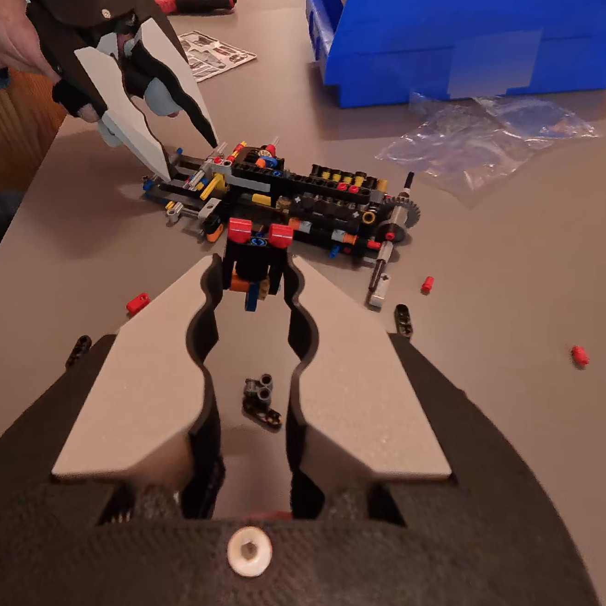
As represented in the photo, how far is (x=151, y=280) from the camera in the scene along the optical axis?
24.8cm

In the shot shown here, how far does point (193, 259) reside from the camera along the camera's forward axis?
261mm

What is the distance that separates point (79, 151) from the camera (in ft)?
1.112

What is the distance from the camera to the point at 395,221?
0.250 meters

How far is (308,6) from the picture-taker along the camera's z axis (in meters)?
0.443

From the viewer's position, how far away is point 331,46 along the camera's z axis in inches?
13.90

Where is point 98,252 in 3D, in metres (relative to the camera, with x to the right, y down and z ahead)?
(-0.156, -0.039, 0.262)

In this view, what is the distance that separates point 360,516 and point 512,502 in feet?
0.082

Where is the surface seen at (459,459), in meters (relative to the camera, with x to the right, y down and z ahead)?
(0.026, 0.027, 0.070)

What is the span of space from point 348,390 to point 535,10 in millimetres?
401

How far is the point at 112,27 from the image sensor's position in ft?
0.817

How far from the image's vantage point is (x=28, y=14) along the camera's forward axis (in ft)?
0.699

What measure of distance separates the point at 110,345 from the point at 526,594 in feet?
0.282

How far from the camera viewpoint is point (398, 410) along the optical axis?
0.255ft

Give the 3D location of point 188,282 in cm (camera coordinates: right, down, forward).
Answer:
(-3.6, -0.7, 11.0)

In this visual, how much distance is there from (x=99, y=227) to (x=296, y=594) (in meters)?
0.299
